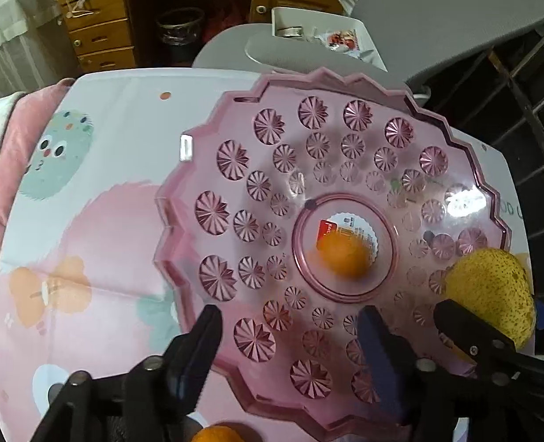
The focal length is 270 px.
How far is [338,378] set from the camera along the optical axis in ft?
0.479

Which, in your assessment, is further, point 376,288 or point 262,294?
point 376,288

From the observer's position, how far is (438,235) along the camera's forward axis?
21.9 cm

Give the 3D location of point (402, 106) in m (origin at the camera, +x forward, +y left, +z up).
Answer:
(0.213, -0.117, 0.108)

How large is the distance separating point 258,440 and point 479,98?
2.598 ft

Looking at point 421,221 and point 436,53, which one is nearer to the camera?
point 421,221

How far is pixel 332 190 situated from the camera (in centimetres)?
23.7

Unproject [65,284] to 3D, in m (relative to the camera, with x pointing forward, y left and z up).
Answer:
(0.180, 0.180, -0.049)

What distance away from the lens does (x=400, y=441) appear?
0.162 meters

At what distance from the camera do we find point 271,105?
199 millimetres

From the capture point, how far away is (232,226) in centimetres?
18.4

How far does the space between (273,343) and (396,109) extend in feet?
0.722

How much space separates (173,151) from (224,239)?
0.116m

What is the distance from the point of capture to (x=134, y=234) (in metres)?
0.205

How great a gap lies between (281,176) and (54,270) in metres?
0.219

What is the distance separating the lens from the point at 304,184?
0.754ft

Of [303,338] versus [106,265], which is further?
[106,265]

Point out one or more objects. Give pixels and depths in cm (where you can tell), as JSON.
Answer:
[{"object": "pink scalloped plastic fruit plate", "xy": [243, 163], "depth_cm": 19.7}, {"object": "grey office chair", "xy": [441, 5]}]
